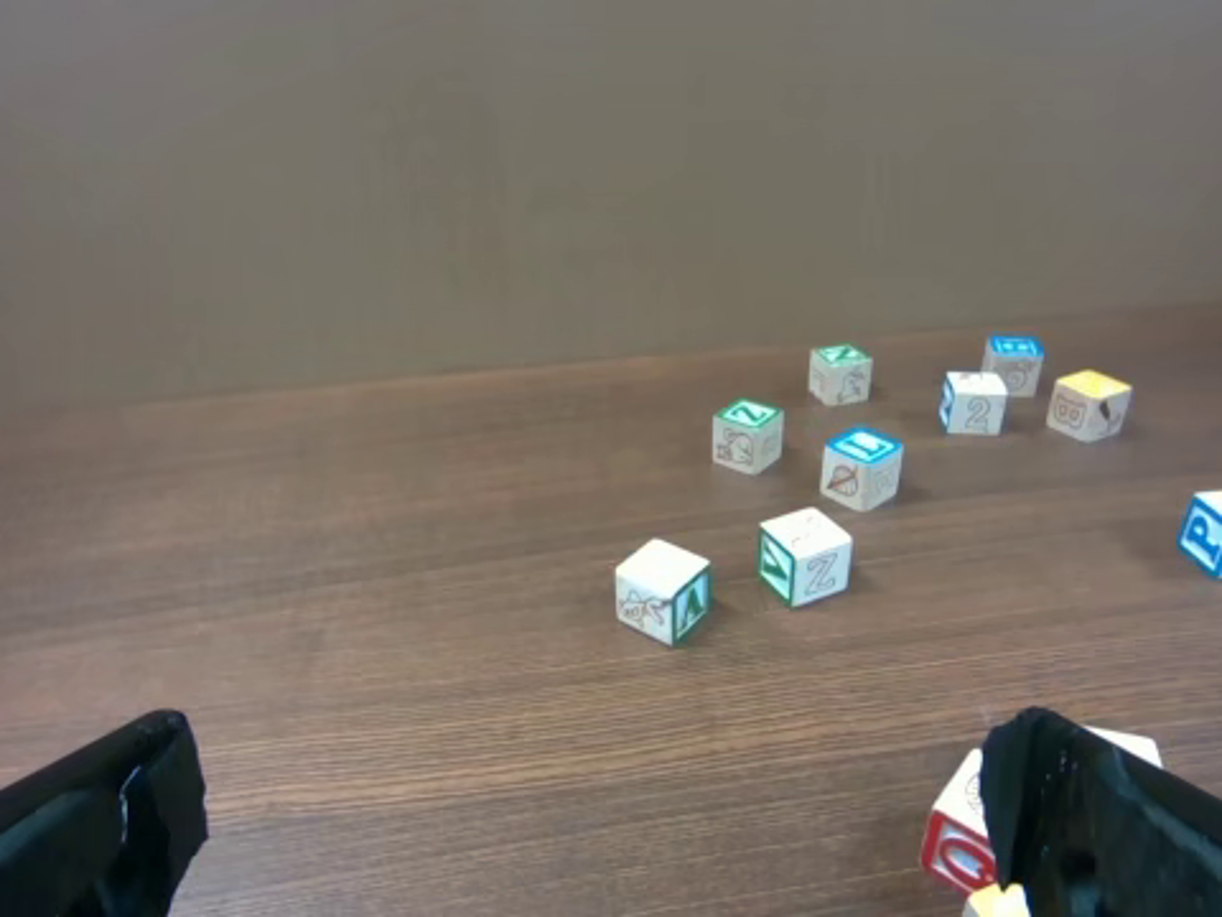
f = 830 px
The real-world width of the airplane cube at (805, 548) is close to 4.4 centimeters.
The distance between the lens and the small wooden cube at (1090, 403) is 47.4 centimeters.
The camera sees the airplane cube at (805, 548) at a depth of 35.8 centimeters.
